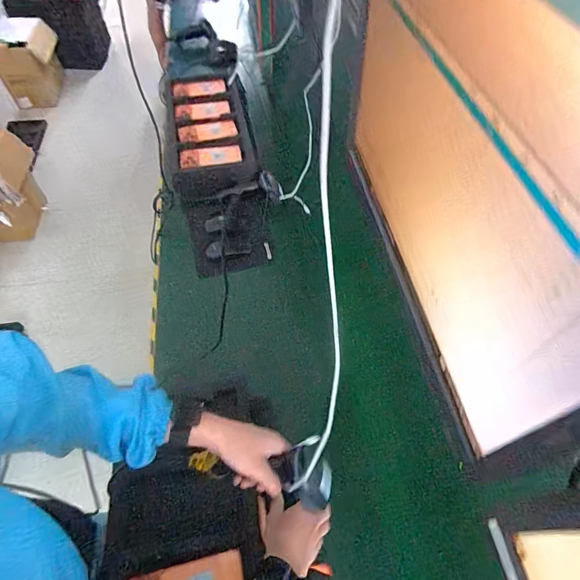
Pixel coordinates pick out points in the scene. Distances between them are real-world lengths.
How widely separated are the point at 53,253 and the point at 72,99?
1.109 m

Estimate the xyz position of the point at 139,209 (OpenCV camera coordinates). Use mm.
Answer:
(-759, -400, 1927)

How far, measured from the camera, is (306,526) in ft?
1.650

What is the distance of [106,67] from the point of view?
2.394m

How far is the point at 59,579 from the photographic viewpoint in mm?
325

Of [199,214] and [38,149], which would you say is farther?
[38,149]

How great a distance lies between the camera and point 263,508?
1.672ft

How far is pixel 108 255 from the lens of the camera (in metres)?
1.773

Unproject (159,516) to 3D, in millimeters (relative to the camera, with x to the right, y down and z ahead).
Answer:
(-196, 340, 533)

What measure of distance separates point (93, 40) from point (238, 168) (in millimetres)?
2059

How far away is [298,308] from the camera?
32.44 inches

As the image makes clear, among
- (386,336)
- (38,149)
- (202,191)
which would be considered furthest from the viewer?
(38,149)

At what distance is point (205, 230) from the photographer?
0.936 meters

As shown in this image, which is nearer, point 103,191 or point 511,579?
point 511,579

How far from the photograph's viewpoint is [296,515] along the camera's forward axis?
503 millimetres

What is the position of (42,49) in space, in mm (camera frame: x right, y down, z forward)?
(-1372, -1328, 2211)

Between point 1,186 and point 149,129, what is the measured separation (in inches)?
34.72

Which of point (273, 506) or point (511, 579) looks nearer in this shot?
point (511, 579)

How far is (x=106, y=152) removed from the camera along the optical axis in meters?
2.104

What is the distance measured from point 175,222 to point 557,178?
2.946 feet

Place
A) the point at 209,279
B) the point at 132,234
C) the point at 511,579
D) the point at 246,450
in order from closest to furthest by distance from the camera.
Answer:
the point at 511,579 < the point at 246,450 < the point at 209,279 < the point at 132,234

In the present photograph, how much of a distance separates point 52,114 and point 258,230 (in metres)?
1.938

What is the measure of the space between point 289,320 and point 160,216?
431 millimetres
